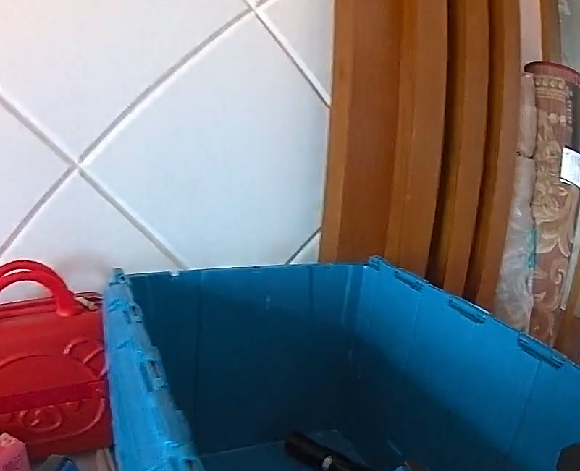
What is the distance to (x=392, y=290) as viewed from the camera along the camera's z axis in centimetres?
61.7

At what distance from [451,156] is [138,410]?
779 millimetres

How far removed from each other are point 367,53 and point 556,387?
60.1cm

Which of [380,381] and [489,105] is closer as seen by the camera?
[380,381]

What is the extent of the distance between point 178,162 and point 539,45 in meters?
1.231

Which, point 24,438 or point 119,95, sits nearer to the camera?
point 24,438

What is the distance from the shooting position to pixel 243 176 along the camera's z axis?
0.786 meters

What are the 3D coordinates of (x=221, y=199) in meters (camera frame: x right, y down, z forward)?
(-0.118, -0.065, 0.772)

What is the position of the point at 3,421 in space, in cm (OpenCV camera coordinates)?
(-38.8, 23.5, 47.1)

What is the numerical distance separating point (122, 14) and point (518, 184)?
92.8 centimetres

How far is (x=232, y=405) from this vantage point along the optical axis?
608mm

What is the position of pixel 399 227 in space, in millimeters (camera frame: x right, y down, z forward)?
(203, -20, 815)

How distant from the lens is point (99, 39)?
24.19 inches

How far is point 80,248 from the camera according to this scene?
661mm

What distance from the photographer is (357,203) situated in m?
0.784

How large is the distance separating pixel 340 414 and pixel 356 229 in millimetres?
324

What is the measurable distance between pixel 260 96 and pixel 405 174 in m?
0.291

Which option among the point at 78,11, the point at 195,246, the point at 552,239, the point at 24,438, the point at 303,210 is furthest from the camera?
the point at 552,239

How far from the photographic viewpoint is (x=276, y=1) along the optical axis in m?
0.749

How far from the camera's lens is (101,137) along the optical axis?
0.649 meters

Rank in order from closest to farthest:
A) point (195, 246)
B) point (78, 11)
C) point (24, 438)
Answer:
point (24, 438) → point (78, 11) → point (195, 246)

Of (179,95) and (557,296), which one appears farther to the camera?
(557,296)

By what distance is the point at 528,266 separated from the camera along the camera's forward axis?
1036 mm
